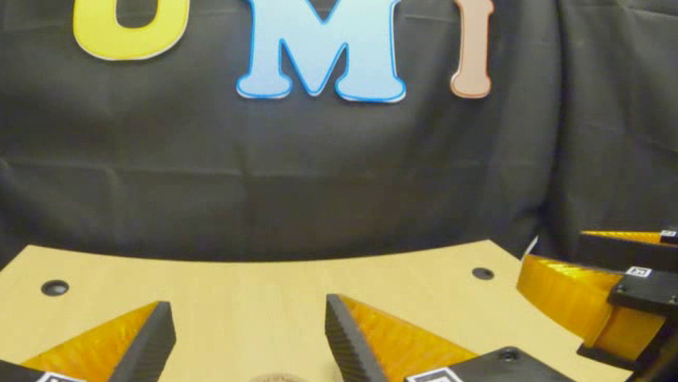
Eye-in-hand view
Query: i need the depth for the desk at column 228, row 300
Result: 57.4 cm
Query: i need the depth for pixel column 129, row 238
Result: 70.8 cm
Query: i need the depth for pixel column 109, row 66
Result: 57.5 cm
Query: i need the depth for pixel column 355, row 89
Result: 75.2 cm
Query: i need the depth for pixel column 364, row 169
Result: 83.2 cm
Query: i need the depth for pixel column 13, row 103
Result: 50.6 cm
